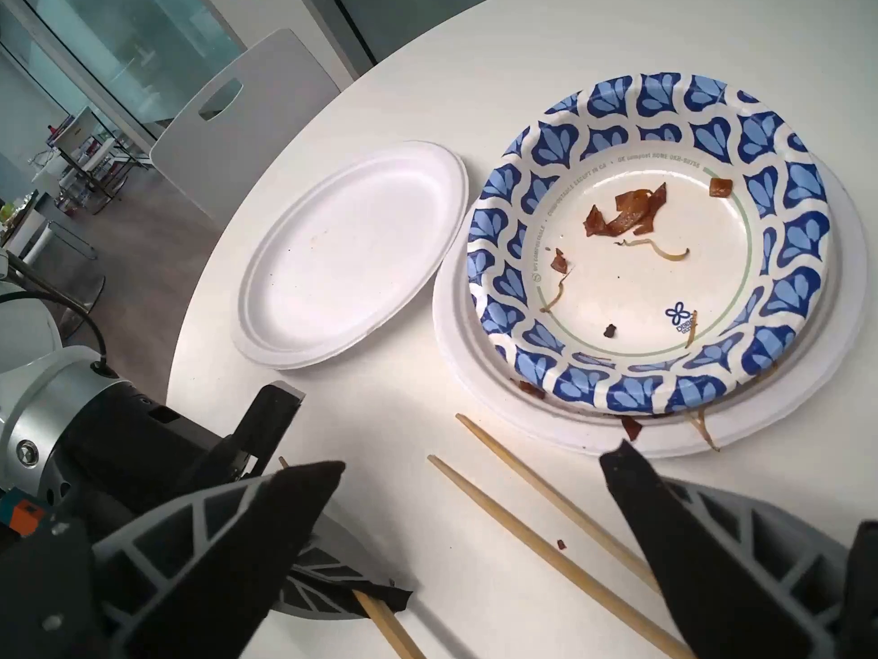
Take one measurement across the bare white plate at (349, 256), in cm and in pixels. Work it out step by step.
True size: about 25.3 cm
Edge pixels: (237, 347), (461, 161)
Size in the image = sqrt((461 - 237)^2 + (347 - 161)^2) = 291 px
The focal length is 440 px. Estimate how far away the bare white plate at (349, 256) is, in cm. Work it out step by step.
Depth = focal length * true size / size in the image = 440 * 25.3 / 291 = 38.3 cm
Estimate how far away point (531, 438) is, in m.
0.245
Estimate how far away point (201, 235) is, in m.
2.477
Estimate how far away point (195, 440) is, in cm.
19.1
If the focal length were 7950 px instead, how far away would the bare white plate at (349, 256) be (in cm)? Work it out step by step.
Depth = focal length * true size / size in the image = 7950 * 25.3 / 291 = 691.2 cm
